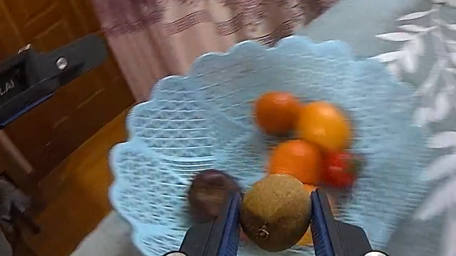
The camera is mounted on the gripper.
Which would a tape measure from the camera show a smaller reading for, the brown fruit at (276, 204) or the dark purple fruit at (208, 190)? the brown fruit
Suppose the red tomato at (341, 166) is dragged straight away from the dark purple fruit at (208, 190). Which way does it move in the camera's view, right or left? right
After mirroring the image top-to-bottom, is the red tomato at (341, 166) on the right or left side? right
